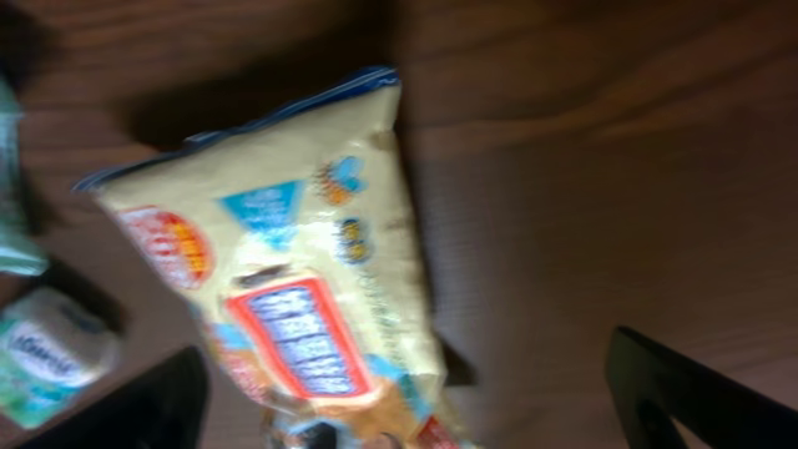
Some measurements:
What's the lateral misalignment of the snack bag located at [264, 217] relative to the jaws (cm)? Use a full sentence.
For the fingers to line up with the snack bag located at [264, 217], the hand should shift 5 cm to the left.

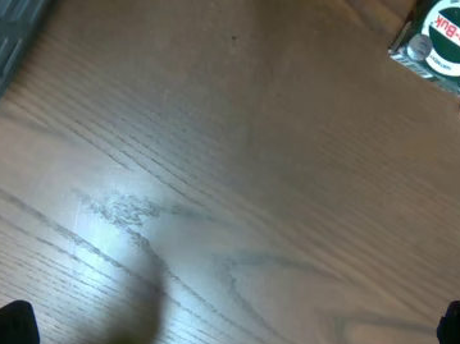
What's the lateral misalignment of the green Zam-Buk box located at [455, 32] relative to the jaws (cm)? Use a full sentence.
For the fingers to line up with the green Zam-Buk box, the hand should shift 15 cm to the right.

